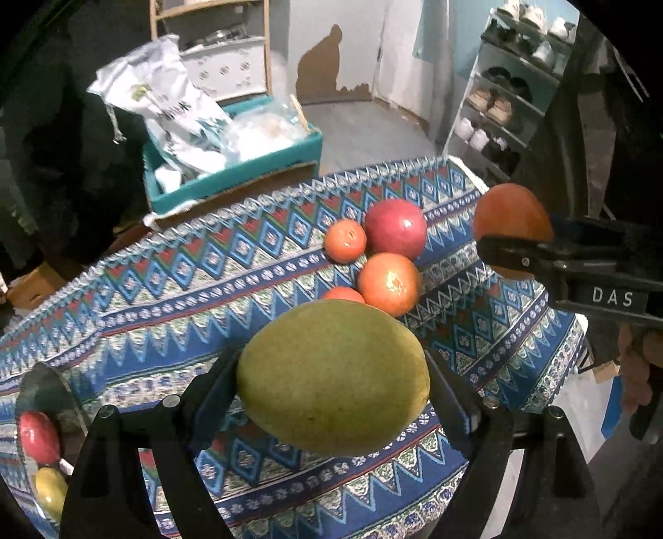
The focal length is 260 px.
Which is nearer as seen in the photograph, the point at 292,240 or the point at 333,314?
the point at 333,314

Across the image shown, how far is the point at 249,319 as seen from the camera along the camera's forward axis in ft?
0.795

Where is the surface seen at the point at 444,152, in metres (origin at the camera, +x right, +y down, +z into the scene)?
(0.559, -0.618, 1.037)

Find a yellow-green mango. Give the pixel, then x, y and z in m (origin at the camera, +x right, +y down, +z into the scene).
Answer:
[333, 375], at (0.001, 0.032, 0.082)

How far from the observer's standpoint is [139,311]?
0.211 m

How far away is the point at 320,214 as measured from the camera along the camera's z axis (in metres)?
0.309

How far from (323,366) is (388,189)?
32.0 cm

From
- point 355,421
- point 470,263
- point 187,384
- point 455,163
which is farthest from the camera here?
point 455,163

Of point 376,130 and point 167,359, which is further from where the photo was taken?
point 376,130

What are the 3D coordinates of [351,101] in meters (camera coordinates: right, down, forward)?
(0.147, -1.234, 1.443)

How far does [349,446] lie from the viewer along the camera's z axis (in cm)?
8.0

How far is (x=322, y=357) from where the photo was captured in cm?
8.5

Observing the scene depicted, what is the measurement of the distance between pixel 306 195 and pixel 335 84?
1.535m

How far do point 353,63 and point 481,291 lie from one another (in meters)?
1.684

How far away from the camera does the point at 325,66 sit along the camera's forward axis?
45.65 inches

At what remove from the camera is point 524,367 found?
22.3 centimetres

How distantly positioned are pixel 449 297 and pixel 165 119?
0.531 m

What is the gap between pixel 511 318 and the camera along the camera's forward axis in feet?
0.868
